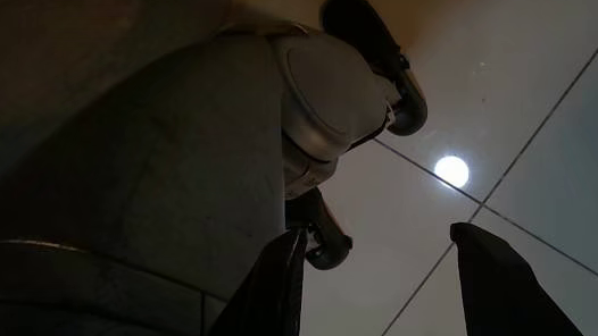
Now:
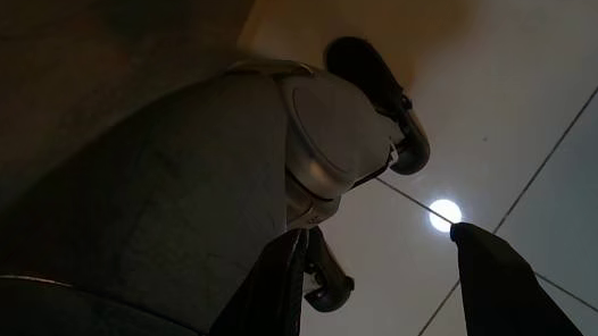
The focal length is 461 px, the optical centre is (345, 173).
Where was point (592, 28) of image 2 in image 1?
[571, 77]
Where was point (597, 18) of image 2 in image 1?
[575, 68]
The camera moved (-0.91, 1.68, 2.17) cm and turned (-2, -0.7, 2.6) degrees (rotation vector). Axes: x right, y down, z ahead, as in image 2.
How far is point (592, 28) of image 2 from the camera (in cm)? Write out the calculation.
Same point in image 1: (571, 77)
Lens distortion: small
With the camera's turn undone = (571, 77) rotated by (2, 0.7, -2.6) degrees = (575, 49)
Shift in y = 49 - 28 = 21 px
Pixels from centre = 49 - 173 = -124 px
Depth = (focal length * move down - pixels from centre * move ahead) / shift = (461 * 1.68 - (-124) * 2.17) / 21 = (774.48 - (-269.08)) / 21 = 1043.56 / 21 = 49.7 cm
